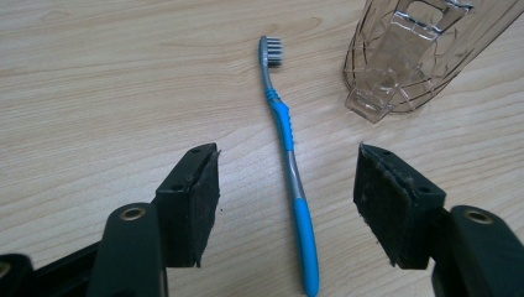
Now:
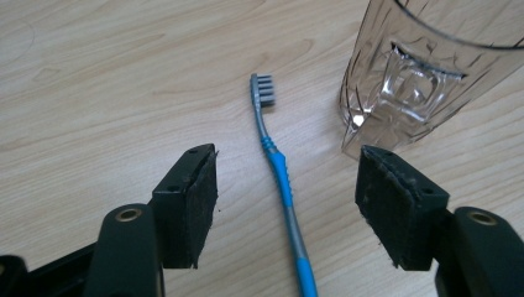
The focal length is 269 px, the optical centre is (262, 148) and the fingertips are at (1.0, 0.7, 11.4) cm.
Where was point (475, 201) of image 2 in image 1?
[470, 168]
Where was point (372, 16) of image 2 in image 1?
out of view
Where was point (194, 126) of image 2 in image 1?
[200, 76]
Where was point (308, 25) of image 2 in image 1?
[317, 6]
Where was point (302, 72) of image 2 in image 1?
[309, 43]
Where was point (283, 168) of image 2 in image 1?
[286, 118]
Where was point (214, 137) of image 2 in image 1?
[219, 88]
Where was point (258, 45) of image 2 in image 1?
[269, 16]
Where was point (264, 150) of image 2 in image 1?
[268, 100]
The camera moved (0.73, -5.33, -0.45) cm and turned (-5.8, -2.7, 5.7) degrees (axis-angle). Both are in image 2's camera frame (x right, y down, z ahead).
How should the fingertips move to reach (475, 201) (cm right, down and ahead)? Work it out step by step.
Match in image 1: (470, 168)
Lens distortion: small
Without the rotation = (470, 168) rotated by (5.8, 2.7, -5.7) degrees = (491, 119)
Disparity in y = 119 - 201 = -82 px
Pixels from centre = 119 - 148 = -29 px
Depth = (focal length * move down - pixels from centre * move ahead) / disparity = (269 * (-5.33) - (-29) * (-0.45)) / (-82) = (-1433.77 - 13.05) / (-82) = -1446.82 / (-82) = 17.6 cm
Right of the camera ~ 14.1 cm
Down from the camera ~ 3.5 cm
From the fingertips = (right, down, depth) - fingertips = (14.1, 3.5, 17.6) - (1.0, 0.7, 11.4) = (13.1, 2.8, 6.2) cm
Is that point where the fingertips would close? no
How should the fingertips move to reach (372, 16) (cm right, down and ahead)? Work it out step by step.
Match in image 1: out of view, so can't triangulate
Estimated depth ~ 12.5 cm
Right of the camera = (x - centre x) * depth / focal length = (372 - 262) * 12.5 / 269 = 5.1 cm
Down from the camera = (y - centre y) * depth / focal length = (16 - 148) * 12.5 / 269 = -6.1 cm
From the fingertips = (right, down, depth) - fingertips = (5.1, -6.1, 12.5) - (1.0, 0.7, 11.4) = (4.1, -6.8, 1.1) cm
Is that point where the fingertips would close? no
